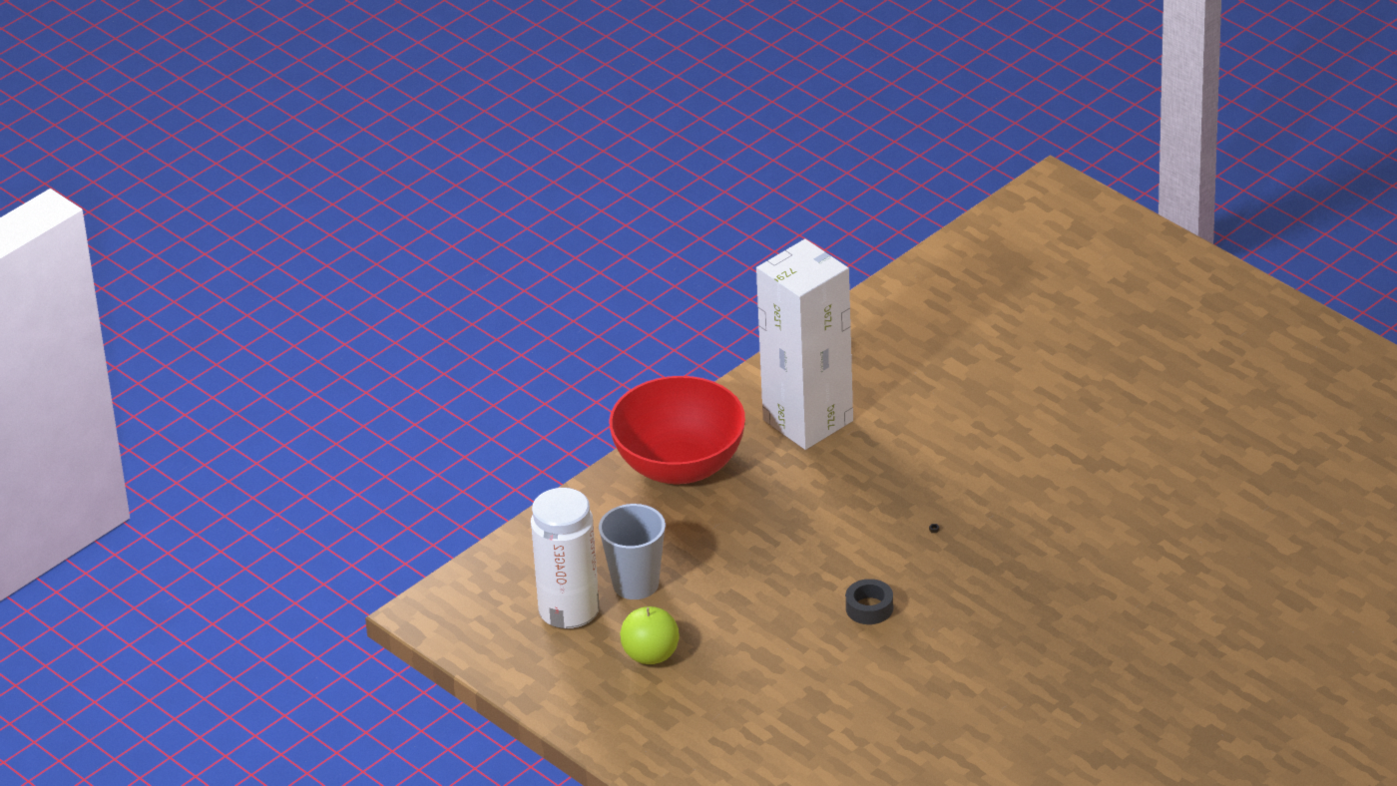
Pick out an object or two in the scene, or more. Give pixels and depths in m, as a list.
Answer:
- box (805,343): 5.205 m

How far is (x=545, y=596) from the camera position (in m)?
5.073

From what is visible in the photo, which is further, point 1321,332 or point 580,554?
point 1321,332

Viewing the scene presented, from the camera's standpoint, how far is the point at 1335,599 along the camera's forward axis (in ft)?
16.675

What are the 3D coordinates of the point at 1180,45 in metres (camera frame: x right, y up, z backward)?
(0.658, 0.474, -6.766)

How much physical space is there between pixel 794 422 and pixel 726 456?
0.339 ft

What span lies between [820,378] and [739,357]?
64.10 inches

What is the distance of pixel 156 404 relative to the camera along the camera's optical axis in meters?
6.853

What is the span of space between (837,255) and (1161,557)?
195.3 cm

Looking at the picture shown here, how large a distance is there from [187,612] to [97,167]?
0.994 metres

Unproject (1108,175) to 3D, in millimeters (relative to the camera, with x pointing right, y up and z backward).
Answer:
(591, 315, -7158)

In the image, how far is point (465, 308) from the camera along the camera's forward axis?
698.5 centimetres

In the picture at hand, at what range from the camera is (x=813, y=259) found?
5.204m

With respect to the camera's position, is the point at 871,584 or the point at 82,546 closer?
the point at 871,584

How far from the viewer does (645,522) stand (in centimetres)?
512.4

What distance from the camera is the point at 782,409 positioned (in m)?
5.293

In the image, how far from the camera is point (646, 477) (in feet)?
17.300
